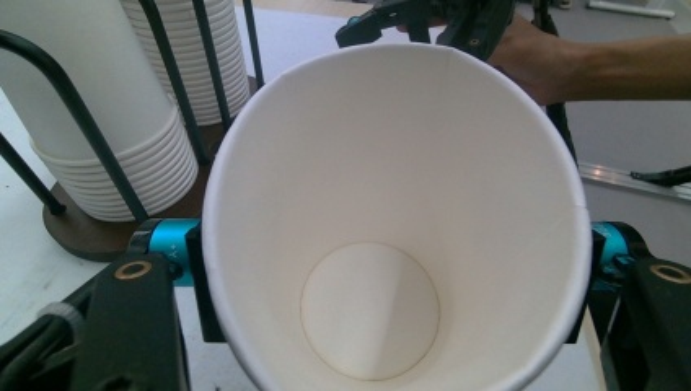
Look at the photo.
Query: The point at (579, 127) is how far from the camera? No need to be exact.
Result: 137 centimetres
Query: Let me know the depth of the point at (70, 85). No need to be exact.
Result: 14 centimetres
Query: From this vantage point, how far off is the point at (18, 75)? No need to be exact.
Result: 15 centimetres
